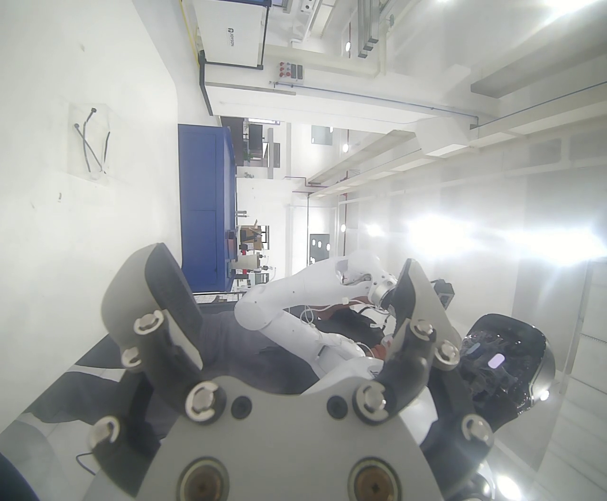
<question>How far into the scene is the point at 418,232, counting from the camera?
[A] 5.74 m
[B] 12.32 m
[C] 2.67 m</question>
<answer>A</answer>
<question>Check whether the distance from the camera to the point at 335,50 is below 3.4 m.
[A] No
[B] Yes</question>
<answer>A</answer>
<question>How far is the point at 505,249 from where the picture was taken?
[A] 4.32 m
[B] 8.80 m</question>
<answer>A</answer>
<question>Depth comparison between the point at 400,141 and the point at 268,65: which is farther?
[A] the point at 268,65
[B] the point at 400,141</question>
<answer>B</answer>
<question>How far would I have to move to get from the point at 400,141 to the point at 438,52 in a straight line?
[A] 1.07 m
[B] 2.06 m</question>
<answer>B</answer>
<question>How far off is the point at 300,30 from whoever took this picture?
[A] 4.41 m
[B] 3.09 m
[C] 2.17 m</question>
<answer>A</answer>
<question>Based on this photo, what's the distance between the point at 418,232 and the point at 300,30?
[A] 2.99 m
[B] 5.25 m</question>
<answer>B</answer>
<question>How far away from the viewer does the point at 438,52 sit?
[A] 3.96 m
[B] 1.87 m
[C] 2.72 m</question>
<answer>A</answer>
